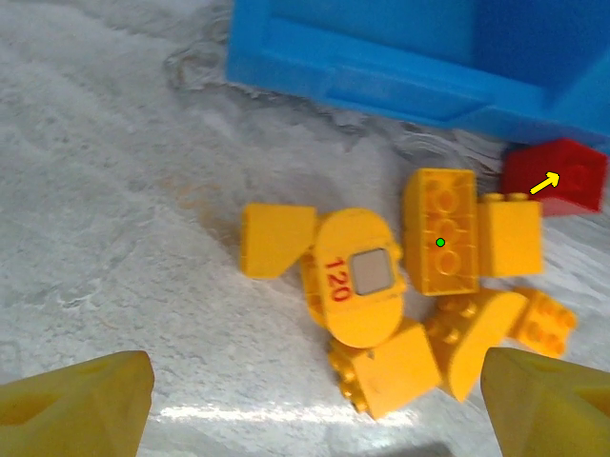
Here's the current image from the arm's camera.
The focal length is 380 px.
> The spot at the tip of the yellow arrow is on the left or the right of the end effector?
Right
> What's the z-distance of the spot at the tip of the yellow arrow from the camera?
Approx. 18.9 centimetres
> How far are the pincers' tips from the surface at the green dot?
Approx. 12.2 centimetres
